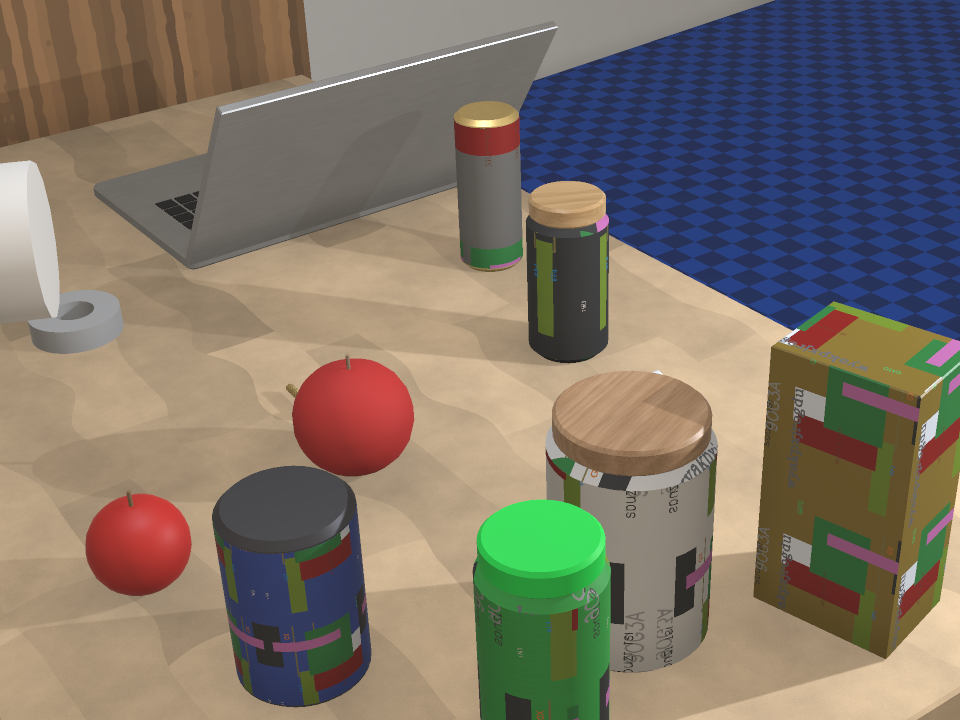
Q: I want to know how far the spot at (x=71, y=428) is from the laptop at (x=324, y=151).
A: I get 32.2 cm.
Q: Work out how far the can at (x=293, y=584) is from the camera's viewpoint.
A: Maybe 71.4 cm.
Q: Estimate how far from the lens the spot at (x=433, y=84) is.
A: Maybe 118.6 cm.
Q: For this image, determine the depth of the jar at (x=542, y=614).
A: Depth: 62.9 cm.
Q: closest to cam between the spot at (x=603, y=175) and the laptop at (x=324, y=151)?
A: The laptop at (x=324, y=151) is closer to the camera.
Q: Compare the spot at (x=593, y=391) with the spot at (x=220, y=417): which one is closer to the camera?
A: The spot at (x=593, y=391) is in front.
Q: Which is nearer to us in this shot, the spot at (x=464, y=572) or the spot at (x=71, y=428)?
A: Going with the spot at (x=464, y=572).
Q: Not the pixel distance, the real one: how far is the can at (x=293, y=584) from the jar at (x=542, y=614)?
A: Roughly 14.7 cm.
